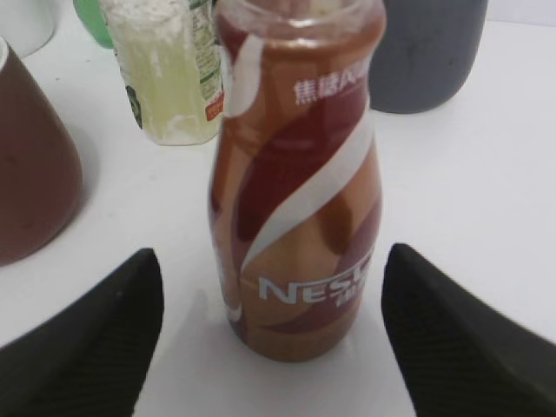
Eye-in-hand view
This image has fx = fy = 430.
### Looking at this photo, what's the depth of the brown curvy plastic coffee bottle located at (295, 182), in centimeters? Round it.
10 centimeters

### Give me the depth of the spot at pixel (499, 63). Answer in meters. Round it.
0.32 meters

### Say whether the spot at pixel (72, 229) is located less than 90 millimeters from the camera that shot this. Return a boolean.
false

